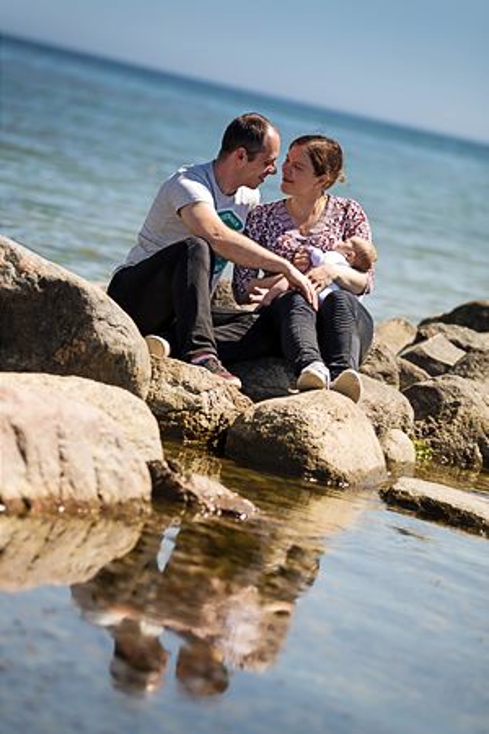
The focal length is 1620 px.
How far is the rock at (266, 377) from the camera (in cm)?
854.7
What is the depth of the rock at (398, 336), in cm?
1286.7
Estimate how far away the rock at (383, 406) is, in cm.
857.8
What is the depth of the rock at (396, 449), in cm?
832.8
